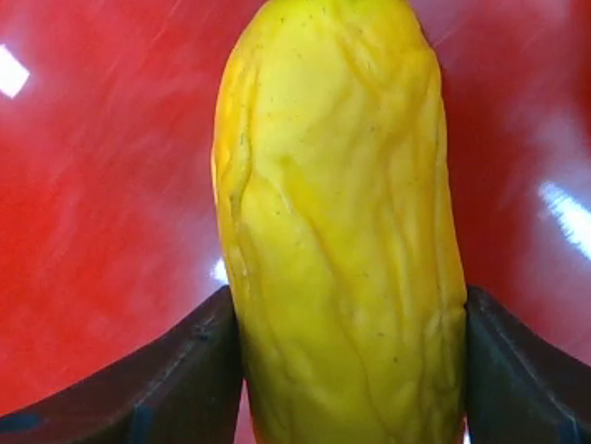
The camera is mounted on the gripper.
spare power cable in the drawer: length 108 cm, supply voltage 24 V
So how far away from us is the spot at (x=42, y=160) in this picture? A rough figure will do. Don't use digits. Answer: one hundred seventy-three millimetres
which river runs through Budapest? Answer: the Danube
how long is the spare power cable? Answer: The spare power cable is 108 cm long.
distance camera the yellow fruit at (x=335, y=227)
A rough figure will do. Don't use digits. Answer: one hundred ten millimetres
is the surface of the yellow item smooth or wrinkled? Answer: It's wrinkled, with creases running along it.
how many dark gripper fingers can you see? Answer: two
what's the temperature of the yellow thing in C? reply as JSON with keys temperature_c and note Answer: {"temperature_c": null, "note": "can't tell temperature from a photo"}
